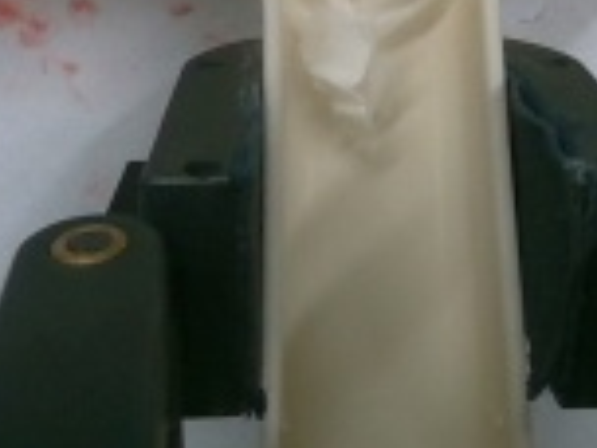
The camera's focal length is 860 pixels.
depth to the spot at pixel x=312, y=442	0.094 m.
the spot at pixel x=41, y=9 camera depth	0.114 m.
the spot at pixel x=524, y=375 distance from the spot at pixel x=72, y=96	0.067 m.
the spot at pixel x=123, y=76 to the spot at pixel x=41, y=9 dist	0.015 m.
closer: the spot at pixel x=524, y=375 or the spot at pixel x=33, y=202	The spot at pixel x=524, y=375.
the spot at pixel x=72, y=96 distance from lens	0.113 m.
